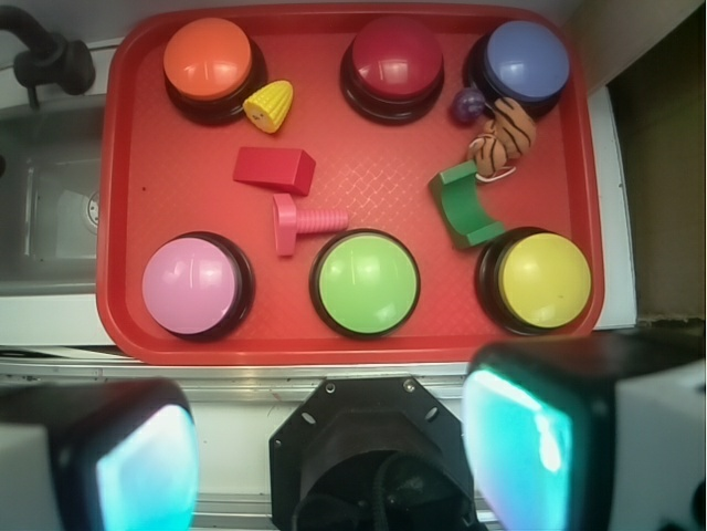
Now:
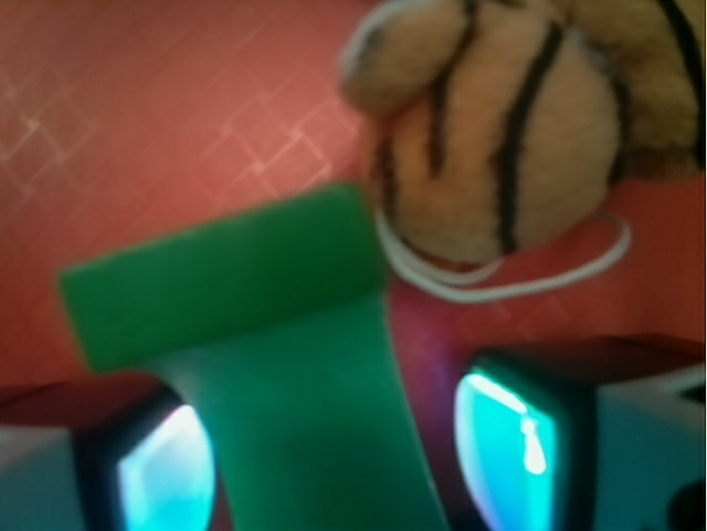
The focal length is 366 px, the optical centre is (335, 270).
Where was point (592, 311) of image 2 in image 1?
[517, 189]
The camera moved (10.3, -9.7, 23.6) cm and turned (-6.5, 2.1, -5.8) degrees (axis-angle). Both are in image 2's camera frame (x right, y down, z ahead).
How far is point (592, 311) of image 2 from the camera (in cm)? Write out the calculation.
Match in image 1: (517, 189)
Lens distortion: too large to triangulate
Estimated depth ~ 6.9 cm
